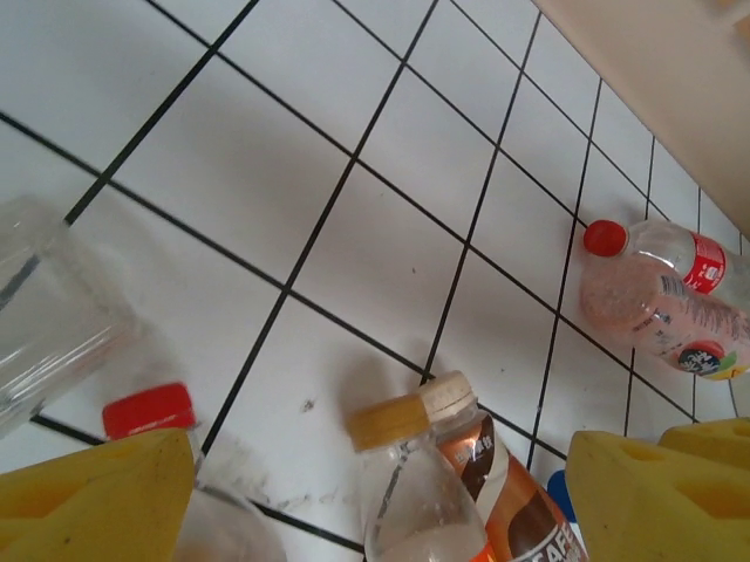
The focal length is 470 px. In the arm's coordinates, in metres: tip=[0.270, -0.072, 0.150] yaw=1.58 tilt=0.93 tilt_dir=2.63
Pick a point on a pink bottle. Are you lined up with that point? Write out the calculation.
Pink bottle: pixel (636, 299)
Where the gripper would land, going straight down: (202, 438)
Gap right in the image ≈ 0.281 m
Gap up in the image ≈ 0.093 m
Image right, in the arm's axes = (cos(yaw), sin(yaw)) = (cos(1.58), sin(1.58)) = (-0.009, 1.000)
Image up, in the arm's axes = (-sin(yaw), cos(yaw)) = (-1.000, -0.009)
Move = gap right × image right + gap up × image up = 0.281 × (-0.009, 1.000) + 0.093 × (-1.000, -0.009) = (-0.096, 0.280) m
Goal = tip + move = (0.270, -0.072) + (-0.096, 0.280) = (0.174, 0.208) m
Length of the move = √((-0.096)² + 0.280²) = 0.296 m
Lined up (within 0.02 m)? 0.296 ≥ 0.02, so no
